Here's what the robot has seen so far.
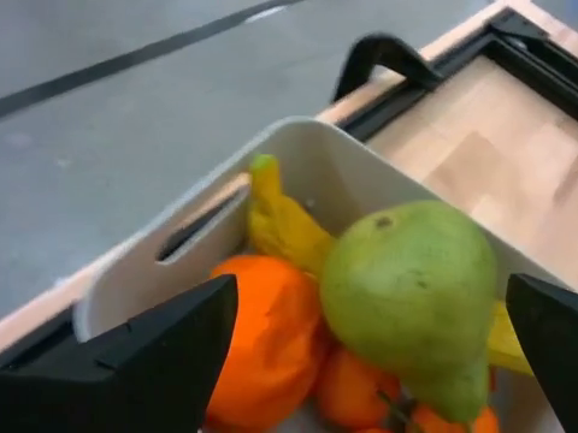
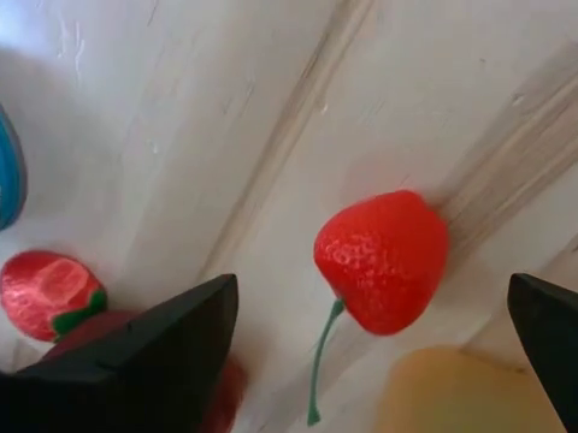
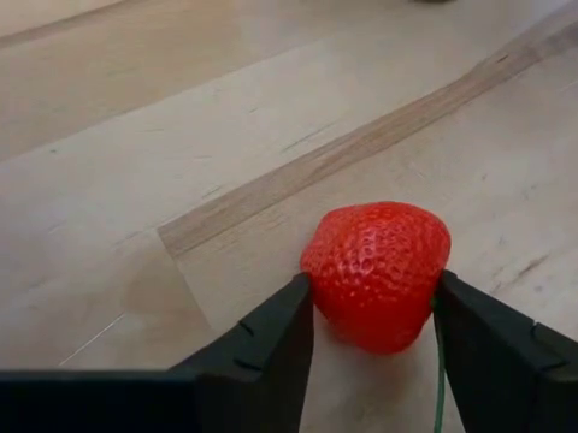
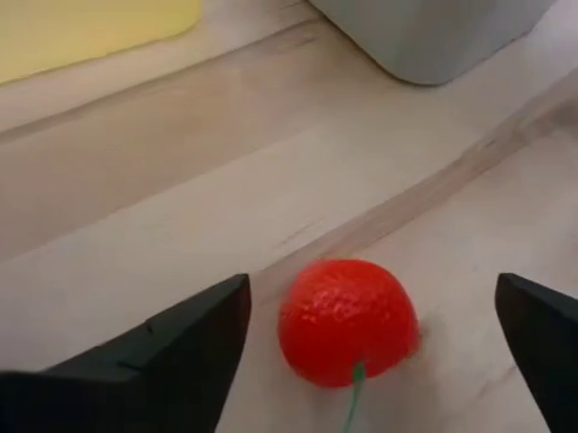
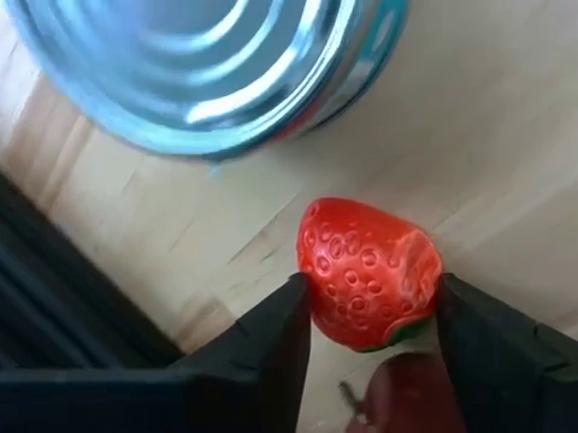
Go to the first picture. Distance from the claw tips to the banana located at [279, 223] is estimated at 9 centimeters.
